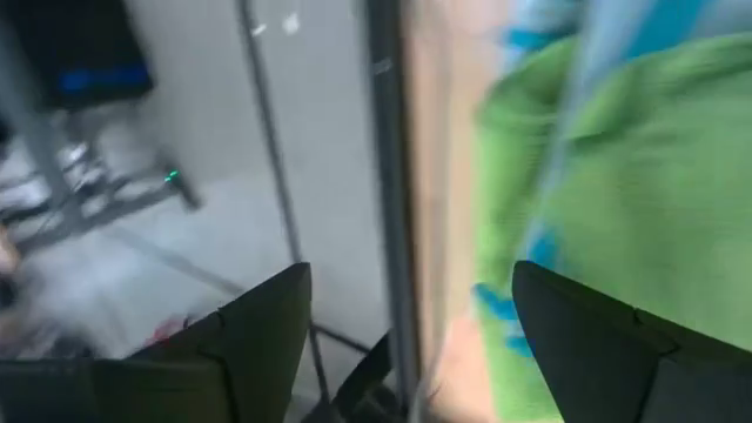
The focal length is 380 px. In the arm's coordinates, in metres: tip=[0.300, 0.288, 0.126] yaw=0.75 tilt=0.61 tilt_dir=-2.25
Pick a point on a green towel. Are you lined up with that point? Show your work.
Green towel: at (635, 176)
Where the gripper would land if it went straight down: (491, 208)
Error right in the picture ≈ 0.046 m
Error up in the picture ≈ 0.021 m
Picture right, in the arm's axes = (cos(yaw), sin(yaw)) = (cos(0.75), sin(0.75)) = (0.732, 0.682)
Picture up, in the arm's axes = (-sin(yaw), cos(yaw)) = (-0.682, 0.732)
Move = error right * picture right + error up * picture up = 0.046 * (0.732, 0.682) + 0.021 * (-0.682, 0.732) = (0.019, 0.047) m
Goal = tip + move = (0.300, 0.288) + (0.019, 0.047) = (0.319, 0.335) m
Length of the move = sqrt(0.019^2 + 0.047^2) = 0.051 m
Lined up (within 0.02 m)? 0.051 >= 0.02, so no
